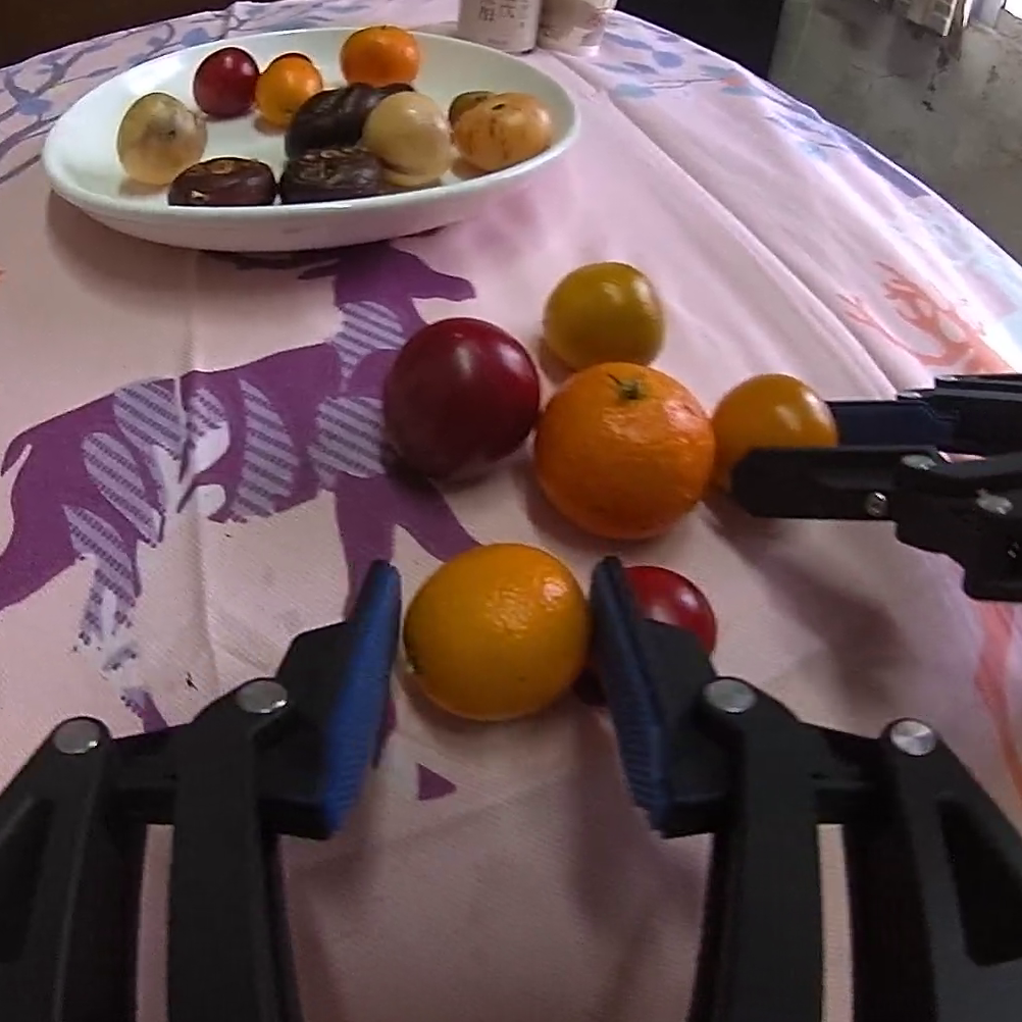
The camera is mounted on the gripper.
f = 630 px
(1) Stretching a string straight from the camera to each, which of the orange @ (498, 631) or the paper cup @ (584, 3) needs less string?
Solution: the orange
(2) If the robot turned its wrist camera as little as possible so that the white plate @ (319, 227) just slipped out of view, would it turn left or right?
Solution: right
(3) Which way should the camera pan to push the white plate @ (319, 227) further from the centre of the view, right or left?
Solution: right
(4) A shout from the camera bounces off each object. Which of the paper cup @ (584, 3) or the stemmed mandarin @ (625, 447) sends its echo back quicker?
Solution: the stemmed mandarin
